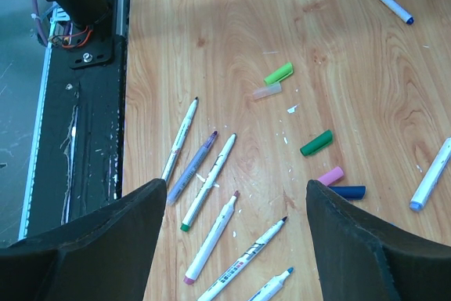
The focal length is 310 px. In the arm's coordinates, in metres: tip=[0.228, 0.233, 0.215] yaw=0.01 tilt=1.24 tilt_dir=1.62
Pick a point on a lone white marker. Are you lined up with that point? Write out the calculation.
Lone white marker: pixel (436, 168)
Going straight down, the gripper lands at: (263, 232)
Gap right in the image ≈ 0.190 m
Gap up in the image ≈ 0.061 m
Image right, in the arm's axes = (cos(yaw), sin(yaw)) = (cos(0.01), sin(0.01)) = (1.000, 0.010)
Image up, in the arm's axes = (-sin(yaw), cos(yaw)) = (-0.010, 1.000)
Move = gap right × image right + gap up × image up = 0.190 × (1.000, 0.010) + 0.061 × (-0.010, 1.000) = (0.189, 0.063) m
New position = tip + move = (0.228, 0.233) + (0.189, 0.063) = (0.417, 0.296) m
Distance to move = √(0.189² + 0.063²) = 0.199 m
Lined up (within 0.02 m)? 0.199 ≥ 0.02, so no
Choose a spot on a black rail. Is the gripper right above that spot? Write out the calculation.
Black rail: pixel (79, 118)
Going straight down, the gripper lands at: (263, 232)
Gap right in the image ≈ -0.257 m
Gap up in the image ≈ 0.159 m
Image right, in the arm's axes = (cos(yaw), sin(yaw)) = (cos(0.01), sin(0.01)) = (1.000, 0.010)
Image up, in the arm's axes = (-sin(yaw), cos(yaw)) = (-0.010, 1.000)
Move = gap right × image right + gap up × image up = -0.257 × (1.000, 0.010) + 0.159 × (-0.010, 1.000) = (-0.259, 0.156) m
New position = tip + move = (0.228, 0.233) + (-0.259, 0.156) = (-0.031, 0.389) m
Distance to move = √((-0.259)² + 0.156²) = 0.302 m
Lined up (within 0.02 m)? 0.302 ≥ 0.02, so no
